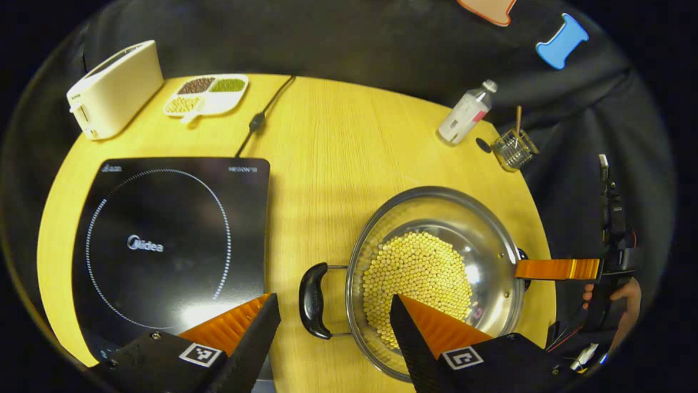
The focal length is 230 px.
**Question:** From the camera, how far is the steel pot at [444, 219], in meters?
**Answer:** 0.281 m

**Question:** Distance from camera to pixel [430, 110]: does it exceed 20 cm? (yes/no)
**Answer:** yes

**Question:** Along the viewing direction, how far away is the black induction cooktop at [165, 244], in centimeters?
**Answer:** 17.3 cm

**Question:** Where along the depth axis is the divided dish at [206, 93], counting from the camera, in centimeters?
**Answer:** 35.0 cm

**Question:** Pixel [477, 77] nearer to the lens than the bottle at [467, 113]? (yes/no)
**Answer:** no

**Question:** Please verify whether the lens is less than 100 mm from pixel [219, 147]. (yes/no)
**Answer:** no

